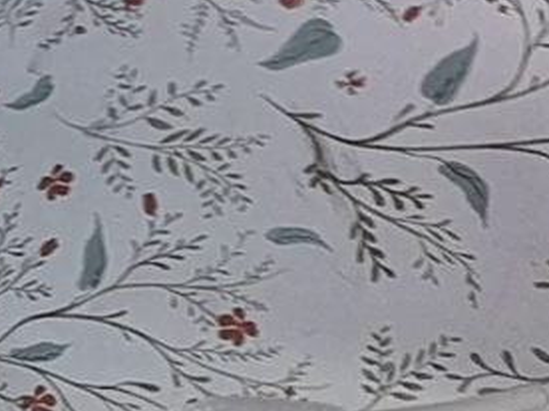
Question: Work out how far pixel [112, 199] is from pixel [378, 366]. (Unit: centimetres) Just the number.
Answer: 12.6

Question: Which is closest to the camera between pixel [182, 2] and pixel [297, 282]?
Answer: pixel [297, 282]

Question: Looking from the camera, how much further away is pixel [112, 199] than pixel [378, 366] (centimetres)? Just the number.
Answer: 4.7

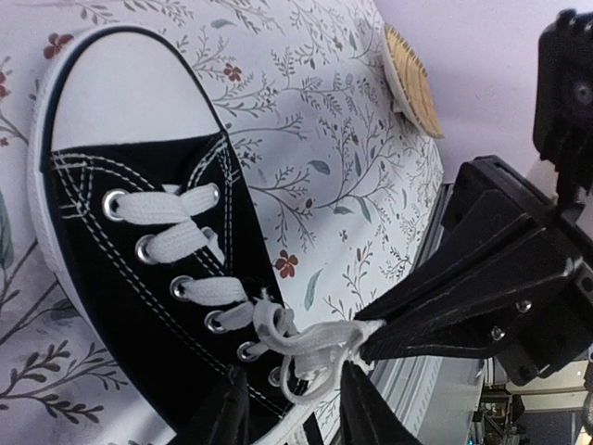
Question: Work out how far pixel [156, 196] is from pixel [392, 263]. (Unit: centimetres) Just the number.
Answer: 26.0

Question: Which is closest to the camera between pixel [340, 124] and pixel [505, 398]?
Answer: pixel [340, 124]

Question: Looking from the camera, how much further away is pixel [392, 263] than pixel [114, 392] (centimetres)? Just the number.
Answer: 20.3

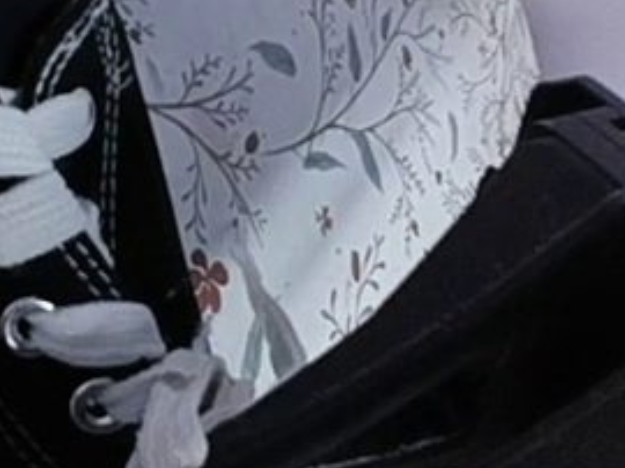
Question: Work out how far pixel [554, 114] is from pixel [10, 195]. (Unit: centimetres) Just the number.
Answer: 10.5

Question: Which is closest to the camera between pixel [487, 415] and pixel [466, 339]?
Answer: pixel [466, 339]

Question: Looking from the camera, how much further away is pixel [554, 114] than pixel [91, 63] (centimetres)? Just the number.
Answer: 2.7

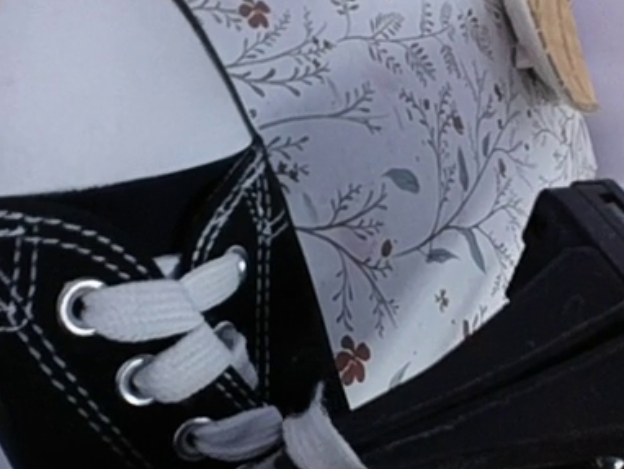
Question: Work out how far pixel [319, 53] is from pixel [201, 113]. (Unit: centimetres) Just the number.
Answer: 10.7

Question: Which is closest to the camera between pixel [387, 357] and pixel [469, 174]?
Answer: pixel [387, 357]

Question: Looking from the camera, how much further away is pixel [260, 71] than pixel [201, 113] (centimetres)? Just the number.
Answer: 6.9

